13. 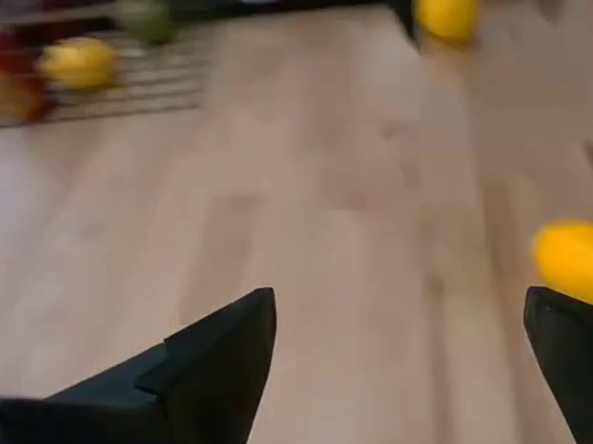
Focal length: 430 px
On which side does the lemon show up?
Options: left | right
right
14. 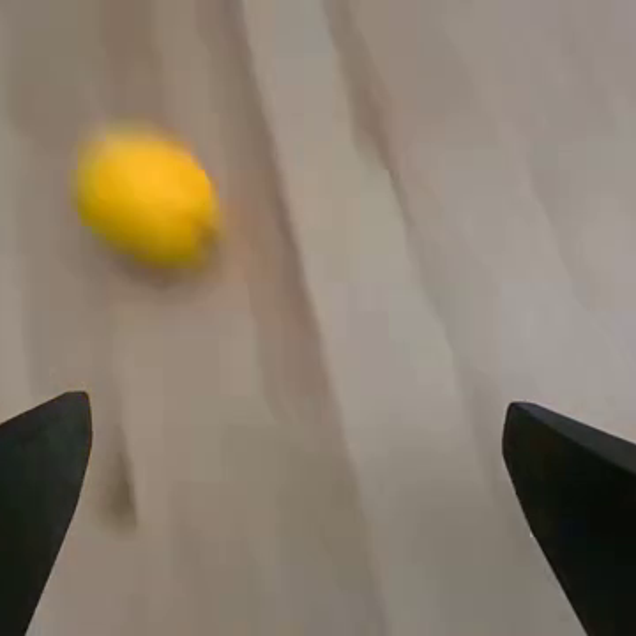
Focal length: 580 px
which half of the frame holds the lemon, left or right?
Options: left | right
left
